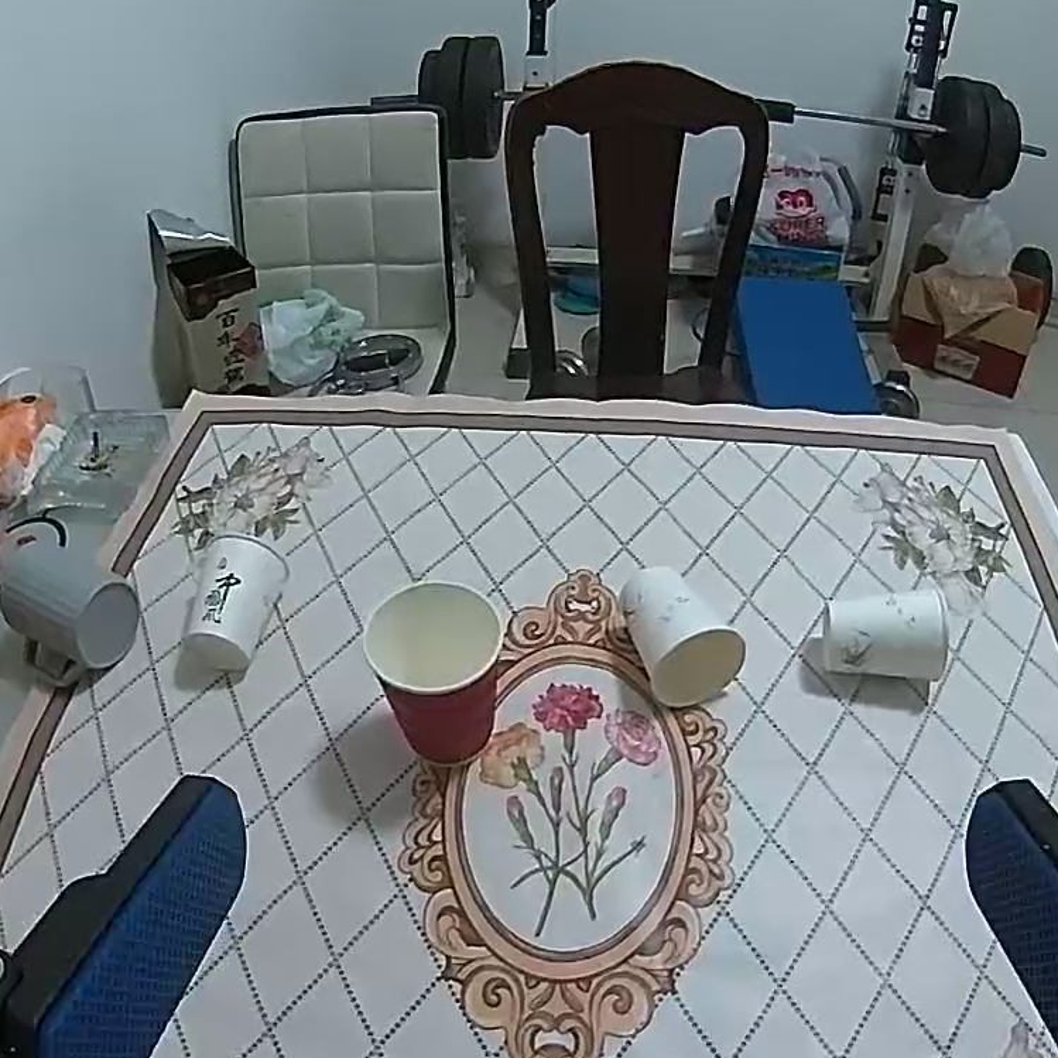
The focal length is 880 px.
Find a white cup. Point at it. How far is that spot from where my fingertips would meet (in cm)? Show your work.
Where the fingertips would meet: pixel (610, 778), depth ≈ 12.9 cm
White cup: pixel (692, 657), depth ≈ 60.6 cm
Ahead = object depth - fingertip depth = 60.6 - 12.9 = 47.7 cm
Right of the fingertips ≈ 6.1 cm
Down from the fingertips ≈ 4.7 cm
Straight-line distance = sqrt(ahead^2 + right^2 + down^2) = sqrt(47.7^2 + 6.1^2 + 4.7^2) = 48.3 cm
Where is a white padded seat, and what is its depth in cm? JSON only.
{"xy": [339, 198], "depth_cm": 146.1}
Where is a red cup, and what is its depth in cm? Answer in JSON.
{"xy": [434, 637], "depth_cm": 54.5}
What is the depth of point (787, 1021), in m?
0.462
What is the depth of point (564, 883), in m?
0.529
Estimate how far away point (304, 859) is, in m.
0.528
